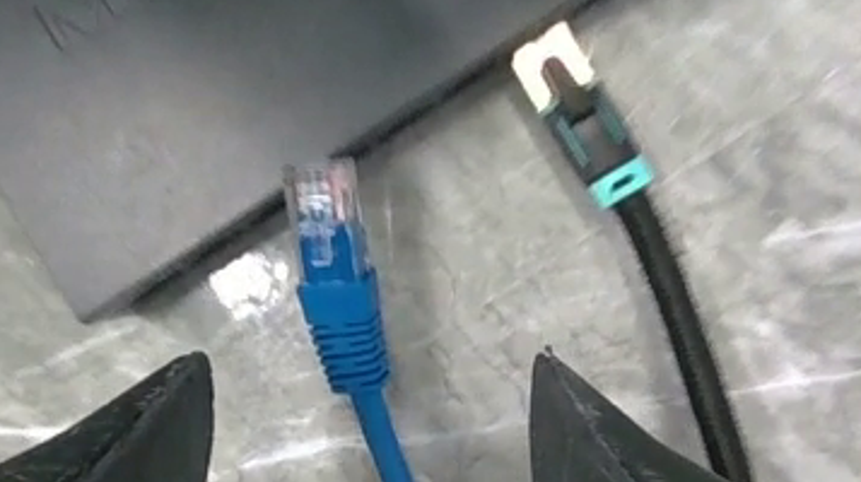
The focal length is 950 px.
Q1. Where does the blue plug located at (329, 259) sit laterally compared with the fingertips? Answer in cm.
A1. Left 0.7 cm

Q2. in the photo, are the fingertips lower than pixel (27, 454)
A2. No

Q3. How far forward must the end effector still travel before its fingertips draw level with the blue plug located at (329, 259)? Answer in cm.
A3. 2.5 cm

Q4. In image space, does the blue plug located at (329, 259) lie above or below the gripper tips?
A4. Above

